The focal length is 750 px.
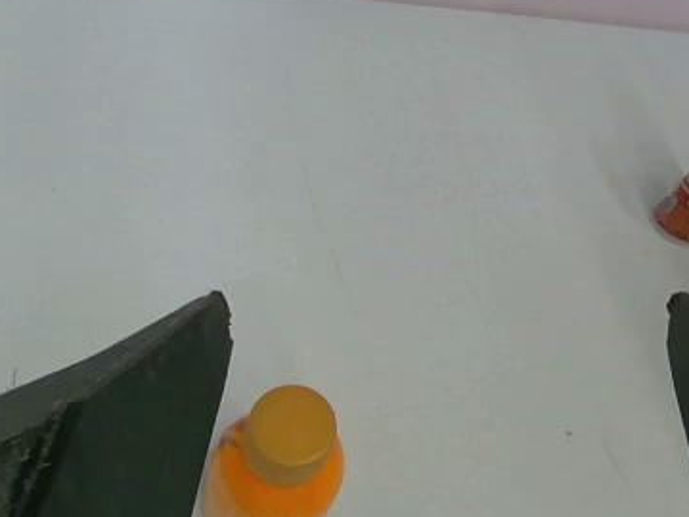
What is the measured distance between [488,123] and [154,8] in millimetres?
305

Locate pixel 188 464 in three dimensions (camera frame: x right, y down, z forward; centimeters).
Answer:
(-2.6, 3.5, 13.4)

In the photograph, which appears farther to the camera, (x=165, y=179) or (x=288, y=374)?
(x=165, y=179)

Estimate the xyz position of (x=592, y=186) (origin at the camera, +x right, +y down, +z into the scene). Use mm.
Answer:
(218, -63, 634)

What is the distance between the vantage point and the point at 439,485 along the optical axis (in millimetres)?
457

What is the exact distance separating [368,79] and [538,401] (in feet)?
1.050

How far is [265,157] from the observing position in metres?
0.583

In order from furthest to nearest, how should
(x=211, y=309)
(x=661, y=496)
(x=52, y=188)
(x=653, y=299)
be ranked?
(x=653, y=299) > (x=52, y=188) > (x=661, y=496) > (x=211, y=309)

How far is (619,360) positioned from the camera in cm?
53.2

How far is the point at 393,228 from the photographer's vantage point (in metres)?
0.565

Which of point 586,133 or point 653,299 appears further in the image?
point 586,133

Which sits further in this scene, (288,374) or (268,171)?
(268,171)

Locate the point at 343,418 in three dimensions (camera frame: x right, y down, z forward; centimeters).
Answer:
(0.1, 9.8, 47.2)

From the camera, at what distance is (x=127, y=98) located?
1.941 feet

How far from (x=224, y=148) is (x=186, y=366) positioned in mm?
464

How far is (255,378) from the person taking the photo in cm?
47.7

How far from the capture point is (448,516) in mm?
447

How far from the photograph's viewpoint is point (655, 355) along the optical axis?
539mm

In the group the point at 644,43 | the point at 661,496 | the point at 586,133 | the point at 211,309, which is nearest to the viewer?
the point at 211,309

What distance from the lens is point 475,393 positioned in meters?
0.497

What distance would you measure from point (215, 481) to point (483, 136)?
39.0cm

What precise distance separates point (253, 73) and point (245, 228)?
0.163 meters

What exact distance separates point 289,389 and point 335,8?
0.467 metres
